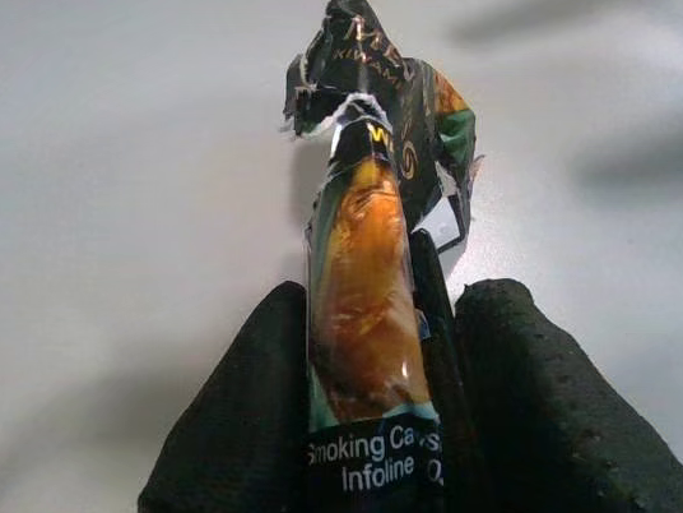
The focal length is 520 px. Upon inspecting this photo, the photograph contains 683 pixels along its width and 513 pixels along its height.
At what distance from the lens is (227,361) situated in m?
0.073

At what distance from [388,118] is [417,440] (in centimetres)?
6.3

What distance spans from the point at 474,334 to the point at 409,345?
0.017 meters

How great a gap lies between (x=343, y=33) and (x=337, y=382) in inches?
2.62

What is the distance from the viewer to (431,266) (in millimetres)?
86

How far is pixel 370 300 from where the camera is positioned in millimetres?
71

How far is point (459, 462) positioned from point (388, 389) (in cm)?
1.5

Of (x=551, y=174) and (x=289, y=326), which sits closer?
(x=289, y=326)

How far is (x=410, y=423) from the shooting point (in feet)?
0.210

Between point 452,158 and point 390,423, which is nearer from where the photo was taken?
point 390,423

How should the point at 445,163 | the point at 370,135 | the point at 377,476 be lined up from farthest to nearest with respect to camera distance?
the point at 445,163 > the point at 370,135 > the point at 377,476

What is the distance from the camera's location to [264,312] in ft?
0.261

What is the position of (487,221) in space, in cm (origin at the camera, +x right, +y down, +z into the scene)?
(3.9, -0.9, 13.7)

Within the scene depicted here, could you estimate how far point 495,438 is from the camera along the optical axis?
0.069 m

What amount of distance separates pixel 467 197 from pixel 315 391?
0.070m

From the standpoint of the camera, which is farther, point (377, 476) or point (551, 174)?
point (551, 174)

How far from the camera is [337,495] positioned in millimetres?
62

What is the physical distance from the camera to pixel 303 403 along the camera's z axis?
0.230 feet

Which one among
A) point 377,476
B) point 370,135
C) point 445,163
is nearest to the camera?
point 377,476

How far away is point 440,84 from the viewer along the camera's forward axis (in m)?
0.125

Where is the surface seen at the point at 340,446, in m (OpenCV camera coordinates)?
(0.000, 0.024, 0.064)

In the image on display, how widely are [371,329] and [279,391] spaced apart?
15 mm

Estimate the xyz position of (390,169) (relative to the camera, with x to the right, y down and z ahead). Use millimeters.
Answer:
(8, -14, 85)
